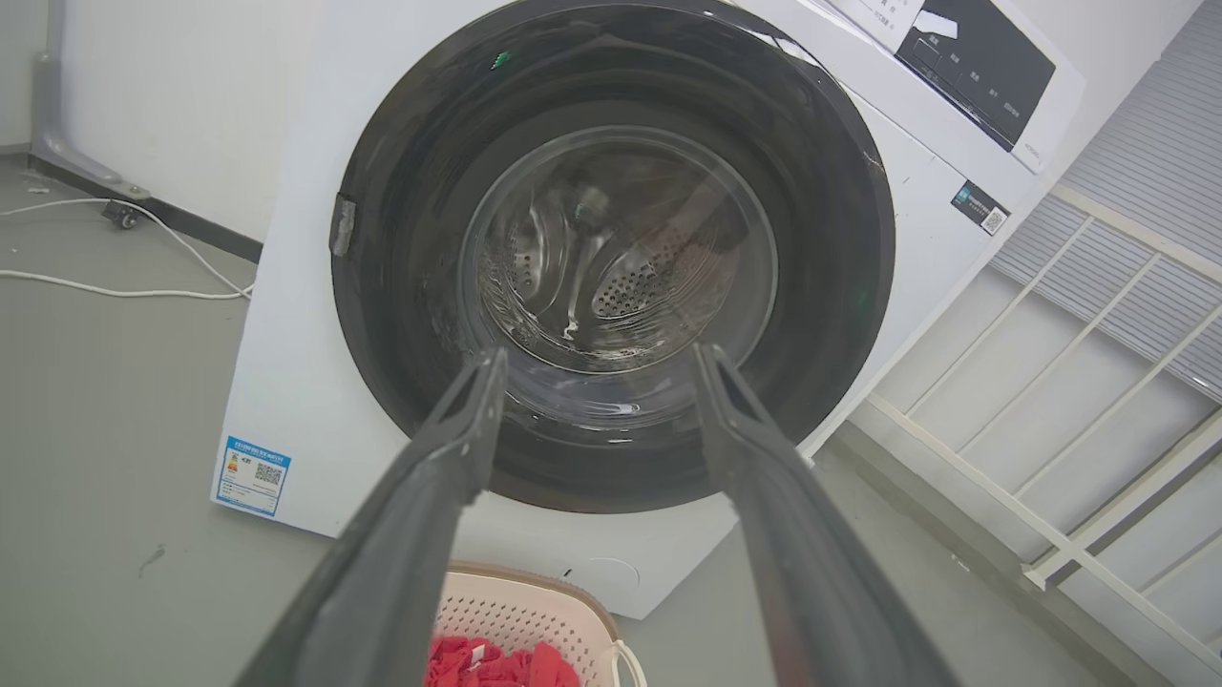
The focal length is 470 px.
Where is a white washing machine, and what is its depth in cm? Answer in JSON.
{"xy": [600, 182], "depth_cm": 43.2}
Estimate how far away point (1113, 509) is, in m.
1.301
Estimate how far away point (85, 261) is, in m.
0.779
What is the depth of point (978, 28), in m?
0.377
